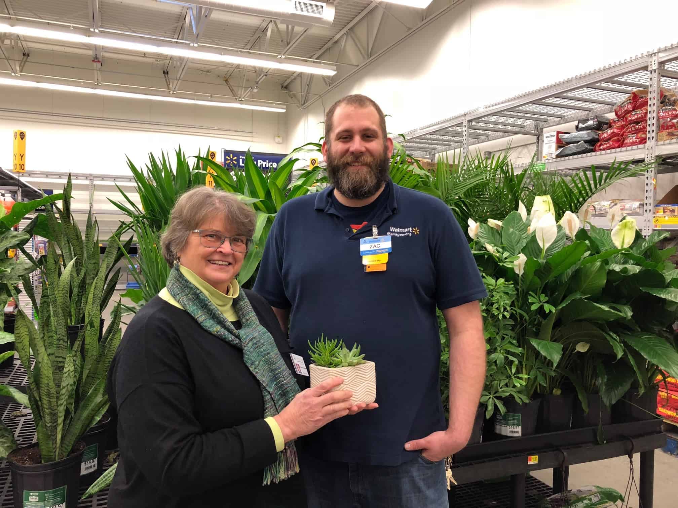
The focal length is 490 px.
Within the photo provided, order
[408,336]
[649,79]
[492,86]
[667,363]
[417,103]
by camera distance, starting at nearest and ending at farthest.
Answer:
1. [408,336]
2. [667,363]
3. [649,79]
4. [492,86]
5. [417,103]

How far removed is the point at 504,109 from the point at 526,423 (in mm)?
2933

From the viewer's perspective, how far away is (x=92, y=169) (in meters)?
10.9

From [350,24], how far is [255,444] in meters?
8.93

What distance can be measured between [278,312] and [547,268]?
86 centimetres

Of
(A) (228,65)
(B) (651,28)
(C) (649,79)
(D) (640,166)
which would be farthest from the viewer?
(A) (228,65)

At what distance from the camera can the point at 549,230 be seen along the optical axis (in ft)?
5.27

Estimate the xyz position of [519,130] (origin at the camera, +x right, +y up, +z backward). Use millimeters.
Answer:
(1823, 1255, -4988)

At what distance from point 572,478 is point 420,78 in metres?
5.81

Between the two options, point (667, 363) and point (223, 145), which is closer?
point (667, 363)

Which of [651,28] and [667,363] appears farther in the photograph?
[651,28]

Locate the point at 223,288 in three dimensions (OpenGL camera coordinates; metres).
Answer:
(-0.25, -0.07, -1.06)

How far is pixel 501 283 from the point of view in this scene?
153 cm

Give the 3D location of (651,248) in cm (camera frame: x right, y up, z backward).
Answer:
(108, 2, -171)

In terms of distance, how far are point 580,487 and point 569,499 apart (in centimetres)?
63

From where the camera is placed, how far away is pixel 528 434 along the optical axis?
5.27 ft

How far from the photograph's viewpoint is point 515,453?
156 cm

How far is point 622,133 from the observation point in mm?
3092

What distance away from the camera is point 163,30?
353 inches

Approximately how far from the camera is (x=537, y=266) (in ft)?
5.09

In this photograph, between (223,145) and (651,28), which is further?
(223,145)

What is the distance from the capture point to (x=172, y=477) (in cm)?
83

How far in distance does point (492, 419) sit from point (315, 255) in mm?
880
